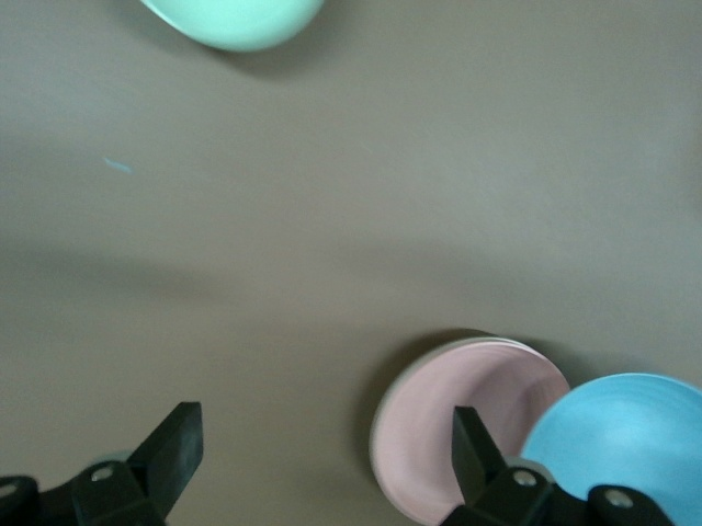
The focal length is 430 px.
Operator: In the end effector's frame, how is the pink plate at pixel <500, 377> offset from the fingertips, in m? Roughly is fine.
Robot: Right 0.15 m, then down 0.06 m, then forward 0.23 m
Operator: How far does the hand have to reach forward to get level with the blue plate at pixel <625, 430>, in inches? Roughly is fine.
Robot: 9 in
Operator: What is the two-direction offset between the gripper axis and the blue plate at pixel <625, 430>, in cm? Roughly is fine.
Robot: Right 28 cm, then down 12 cm
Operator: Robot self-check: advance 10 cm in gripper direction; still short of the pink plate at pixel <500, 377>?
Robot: Yes
